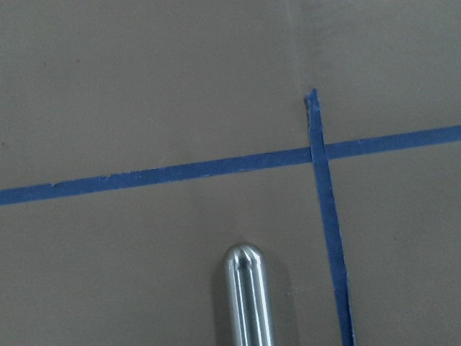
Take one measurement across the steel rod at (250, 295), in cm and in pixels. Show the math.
Physical size ≈ 2.4 cm
Edges: (228, 298), (268, 293)
Size in pixels = √((268 - 228)² + (298 - 293)²) = 40 px
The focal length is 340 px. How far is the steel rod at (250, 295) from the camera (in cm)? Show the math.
Distance from the camera = focal length · physical size / size in pixels = 340 · 2.4 / 40 = 20.4 cm
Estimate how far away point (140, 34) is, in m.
0.215
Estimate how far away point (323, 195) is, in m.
0.208
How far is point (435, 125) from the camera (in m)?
0.210
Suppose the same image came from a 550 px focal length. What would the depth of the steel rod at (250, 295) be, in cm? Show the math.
Distance from the camera = focal length · physical size / size in pixels = 550 · 2.4 / 40 = 33.0 cm
